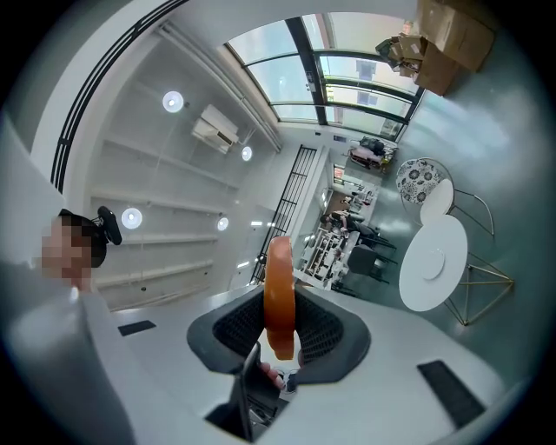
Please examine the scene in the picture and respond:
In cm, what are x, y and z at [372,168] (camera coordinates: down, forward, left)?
(-193.1, 401.9, -343.4)

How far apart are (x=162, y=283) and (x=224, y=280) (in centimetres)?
294.5

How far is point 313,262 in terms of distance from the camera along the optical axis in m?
4.932

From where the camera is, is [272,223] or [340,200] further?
[340,200]

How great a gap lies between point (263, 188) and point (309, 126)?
324.9cm

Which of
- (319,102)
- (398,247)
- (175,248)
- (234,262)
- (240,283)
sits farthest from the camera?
(240,283)

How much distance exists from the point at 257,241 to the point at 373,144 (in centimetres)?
628.8

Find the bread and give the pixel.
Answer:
(281, 292)

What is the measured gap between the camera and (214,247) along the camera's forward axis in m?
6.165

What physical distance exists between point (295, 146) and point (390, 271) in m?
5.795

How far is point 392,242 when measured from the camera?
78.54 inches

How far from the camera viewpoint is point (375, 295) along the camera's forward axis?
1752 millimetres

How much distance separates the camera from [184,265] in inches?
191.91

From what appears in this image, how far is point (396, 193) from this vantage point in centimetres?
246.5

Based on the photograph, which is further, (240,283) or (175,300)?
(240,283)

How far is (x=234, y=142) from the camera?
454.1 centimetres

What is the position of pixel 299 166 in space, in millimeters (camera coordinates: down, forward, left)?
(-2343, 5367, -887)

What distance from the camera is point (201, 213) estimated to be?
495.9cm
